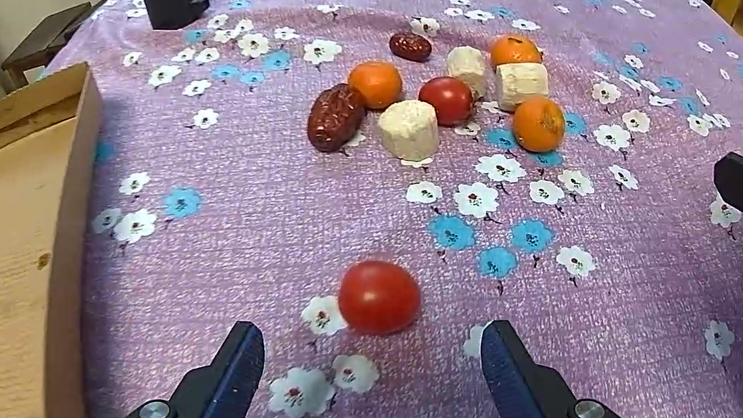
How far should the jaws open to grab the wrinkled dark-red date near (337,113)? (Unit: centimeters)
2.9 cm.
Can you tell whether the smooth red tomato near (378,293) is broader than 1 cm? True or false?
True.
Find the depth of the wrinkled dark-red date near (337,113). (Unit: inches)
8.8 in.
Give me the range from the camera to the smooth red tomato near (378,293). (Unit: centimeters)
15.6 cm.
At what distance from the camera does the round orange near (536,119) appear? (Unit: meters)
0.218 m.
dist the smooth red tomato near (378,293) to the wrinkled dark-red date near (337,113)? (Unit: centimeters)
11.2 cm.
